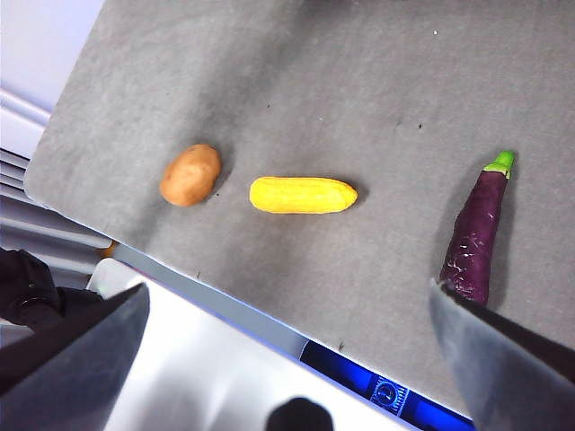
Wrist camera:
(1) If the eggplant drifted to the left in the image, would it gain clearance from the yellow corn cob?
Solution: No.
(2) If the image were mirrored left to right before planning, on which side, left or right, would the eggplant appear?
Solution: Left.
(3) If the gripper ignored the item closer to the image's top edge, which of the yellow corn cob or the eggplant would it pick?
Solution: The eggplant.
